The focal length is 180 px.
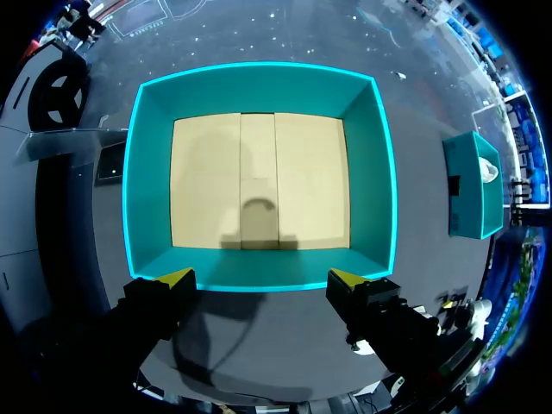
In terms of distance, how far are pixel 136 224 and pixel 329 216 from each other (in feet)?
1.092

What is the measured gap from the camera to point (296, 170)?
33.3 cm

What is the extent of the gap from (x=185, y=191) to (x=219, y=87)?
0.200m

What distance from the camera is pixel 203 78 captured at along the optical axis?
211 millimetres

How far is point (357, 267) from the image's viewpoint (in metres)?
0.232

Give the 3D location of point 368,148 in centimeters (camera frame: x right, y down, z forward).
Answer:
(16.1, -9.3, 25.6)

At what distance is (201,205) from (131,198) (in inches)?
5.55

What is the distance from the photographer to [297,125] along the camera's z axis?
33.1cm

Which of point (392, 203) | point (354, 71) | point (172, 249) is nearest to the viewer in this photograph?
point (392, 203)

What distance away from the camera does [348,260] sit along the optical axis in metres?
0.267

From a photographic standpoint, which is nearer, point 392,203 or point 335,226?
point 392,203

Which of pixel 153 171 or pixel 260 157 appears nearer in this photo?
pixel 153 171

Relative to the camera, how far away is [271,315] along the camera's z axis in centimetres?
33.9

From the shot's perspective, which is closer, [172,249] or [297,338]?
[172,249]

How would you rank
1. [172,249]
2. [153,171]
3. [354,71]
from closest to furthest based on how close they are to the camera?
[153,171]
[172,249]
[354,71]

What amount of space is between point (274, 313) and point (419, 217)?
422 mm

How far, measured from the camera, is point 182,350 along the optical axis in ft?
1.092

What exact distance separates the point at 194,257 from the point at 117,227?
0.246m

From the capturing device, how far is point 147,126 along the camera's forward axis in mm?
229

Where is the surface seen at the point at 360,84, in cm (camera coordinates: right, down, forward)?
(14.2, -19.3, 21.4)

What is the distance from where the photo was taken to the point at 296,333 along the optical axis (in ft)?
1.121

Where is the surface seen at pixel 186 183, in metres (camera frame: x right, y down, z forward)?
(-0.160, -0.044, 0.326)

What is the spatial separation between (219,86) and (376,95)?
243 millimetres
